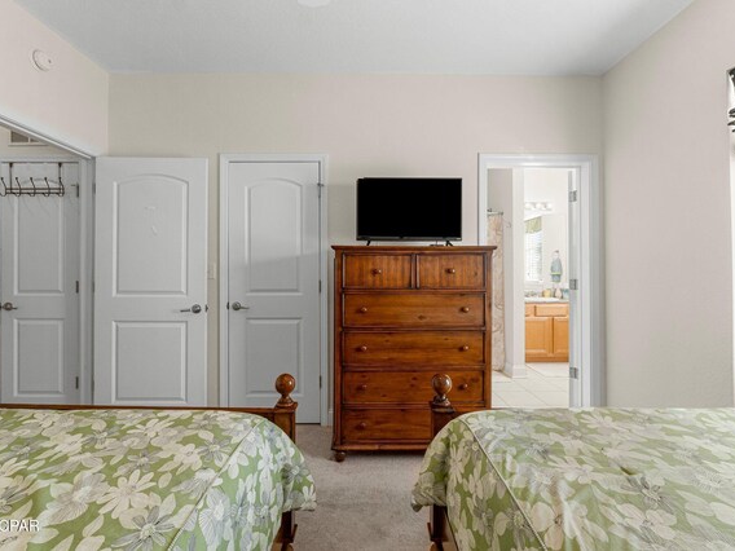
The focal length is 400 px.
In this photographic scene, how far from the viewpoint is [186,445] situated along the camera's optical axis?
1066 millimetres

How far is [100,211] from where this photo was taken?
3.03 meters

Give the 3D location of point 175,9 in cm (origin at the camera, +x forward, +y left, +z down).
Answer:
(239, 117, -162)

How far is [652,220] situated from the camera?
2.71 meters

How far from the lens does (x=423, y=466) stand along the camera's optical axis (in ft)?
4.71

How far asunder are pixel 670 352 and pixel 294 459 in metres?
2.47

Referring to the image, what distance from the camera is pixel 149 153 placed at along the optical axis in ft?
10.3

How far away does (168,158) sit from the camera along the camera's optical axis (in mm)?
3087

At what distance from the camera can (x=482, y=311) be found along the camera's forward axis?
2.64 m

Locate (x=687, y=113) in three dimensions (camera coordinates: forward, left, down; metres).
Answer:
(2.41, -1.92, -0.97)

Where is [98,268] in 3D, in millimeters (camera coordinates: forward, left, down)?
(3029, 2086, -55)

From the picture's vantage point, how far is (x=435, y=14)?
2.45m

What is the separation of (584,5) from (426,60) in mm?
1033

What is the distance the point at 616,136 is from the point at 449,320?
78.0 inches

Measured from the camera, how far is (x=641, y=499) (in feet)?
2.72

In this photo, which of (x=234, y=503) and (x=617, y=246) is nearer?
(x=234, y=503)

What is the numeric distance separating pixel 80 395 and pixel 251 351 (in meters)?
1.38

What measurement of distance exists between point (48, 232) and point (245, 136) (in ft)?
5.72

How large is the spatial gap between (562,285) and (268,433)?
19.1ft

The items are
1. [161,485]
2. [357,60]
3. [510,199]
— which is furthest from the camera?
[510,199]

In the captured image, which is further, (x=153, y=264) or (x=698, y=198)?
(x=153, y=264)

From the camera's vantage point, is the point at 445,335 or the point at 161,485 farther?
the point at 445,335

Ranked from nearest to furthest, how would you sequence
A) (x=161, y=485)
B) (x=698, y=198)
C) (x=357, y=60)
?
(x=161, y=485) < (x=698, y=198) < (x=357, y=60)
